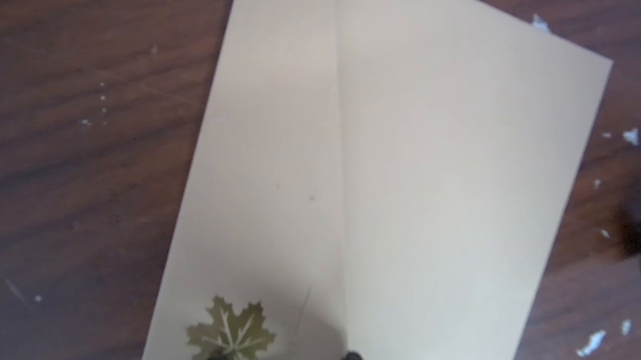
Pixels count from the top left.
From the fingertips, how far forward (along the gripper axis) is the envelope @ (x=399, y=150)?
0.8 inches
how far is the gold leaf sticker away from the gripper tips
0.5 inches
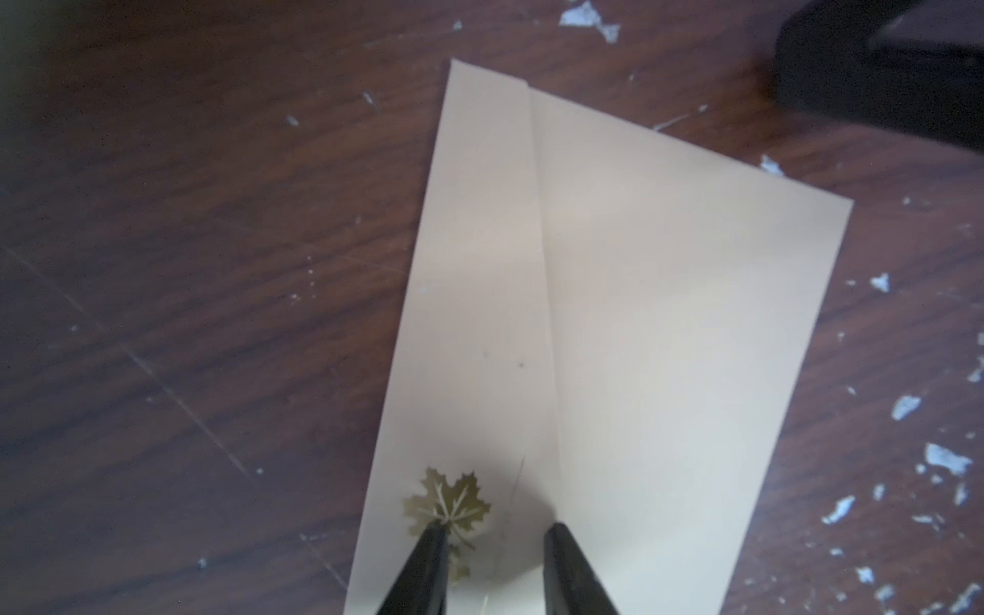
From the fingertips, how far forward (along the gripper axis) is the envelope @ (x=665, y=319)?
0.8 inches
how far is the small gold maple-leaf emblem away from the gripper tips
0.5 inches
